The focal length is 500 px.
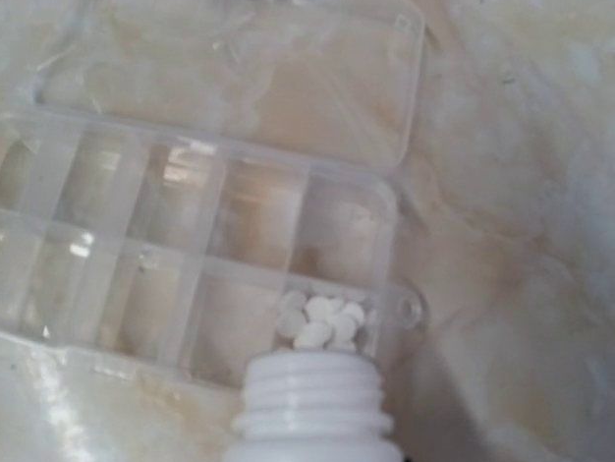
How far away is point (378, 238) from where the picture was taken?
148 mm

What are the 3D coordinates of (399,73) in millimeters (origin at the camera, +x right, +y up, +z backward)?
(31, 54, -165)

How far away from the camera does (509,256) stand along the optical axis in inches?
5.87

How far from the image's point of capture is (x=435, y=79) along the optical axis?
0.542 feet

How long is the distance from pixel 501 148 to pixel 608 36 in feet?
0.258

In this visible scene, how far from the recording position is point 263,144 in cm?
15.5

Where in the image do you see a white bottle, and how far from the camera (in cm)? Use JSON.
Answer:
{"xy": [313, 408], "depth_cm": 8.1}

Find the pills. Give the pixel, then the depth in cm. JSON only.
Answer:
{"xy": [321, 319], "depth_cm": 14.1}

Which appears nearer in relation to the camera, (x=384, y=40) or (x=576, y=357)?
(x=576, y=357)

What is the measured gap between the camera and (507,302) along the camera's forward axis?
14.5 centimetres

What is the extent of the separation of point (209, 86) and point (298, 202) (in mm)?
50

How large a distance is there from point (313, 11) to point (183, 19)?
0.047 metres

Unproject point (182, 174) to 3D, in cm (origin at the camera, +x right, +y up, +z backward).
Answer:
(-3.8, 1.7, -15.1)

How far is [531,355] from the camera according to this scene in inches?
5.55

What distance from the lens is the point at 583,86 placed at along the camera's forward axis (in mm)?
169

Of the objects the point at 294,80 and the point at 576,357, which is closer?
the point at 576,357

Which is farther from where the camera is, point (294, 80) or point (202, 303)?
point (294, 80)

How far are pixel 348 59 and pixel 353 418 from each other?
4.85 inches

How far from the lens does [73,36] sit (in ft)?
0.535
